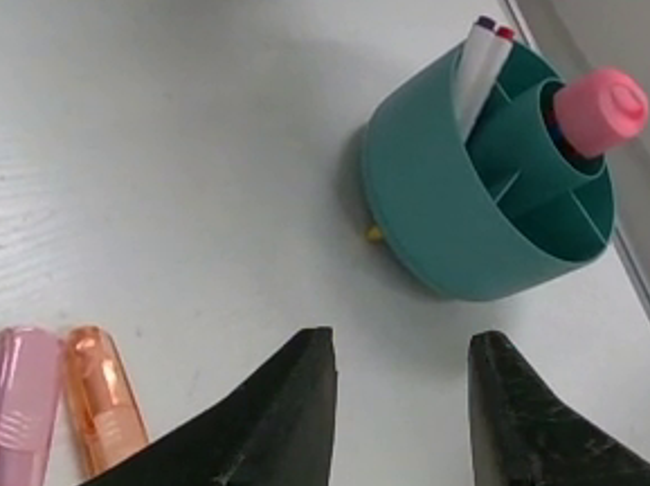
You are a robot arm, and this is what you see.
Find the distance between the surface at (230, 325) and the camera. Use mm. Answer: 439 millimetres
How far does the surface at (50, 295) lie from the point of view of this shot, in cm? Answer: 39 centimetres
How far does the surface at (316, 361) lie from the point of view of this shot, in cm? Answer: 14 centimetres
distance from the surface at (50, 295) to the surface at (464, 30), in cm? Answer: 41 centimetres
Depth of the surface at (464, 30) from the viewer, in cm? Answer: 68 centimetres
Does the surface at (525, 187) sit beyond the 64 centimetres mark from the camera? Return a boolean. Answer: False
